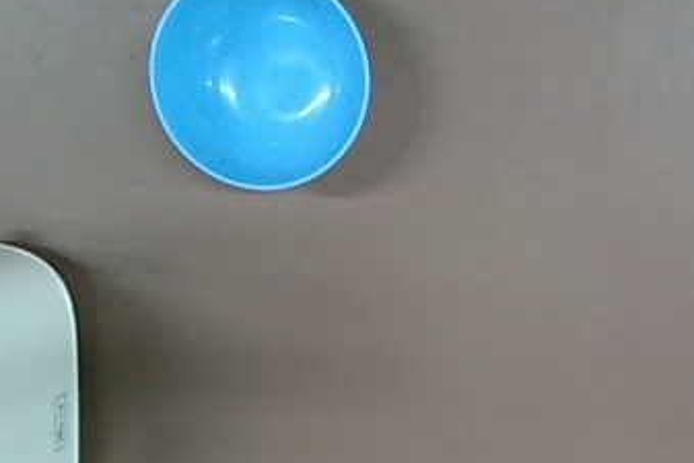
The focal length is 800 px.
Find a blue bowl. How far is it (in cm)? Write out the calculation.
Pixel: (260, 79)
Endpoints: (151, 77), (369, 77)
Apparent size = 369 − 151 = 218 px
Physical size ≈ 13.4 cm
Distance = focal length × physical size / apparent size = 800 × 13.4 / 218 = 49.2 cm
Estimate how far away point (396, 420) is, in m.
0.587
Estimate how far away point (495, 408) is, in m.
0.583
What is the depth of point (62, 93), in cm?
54.1
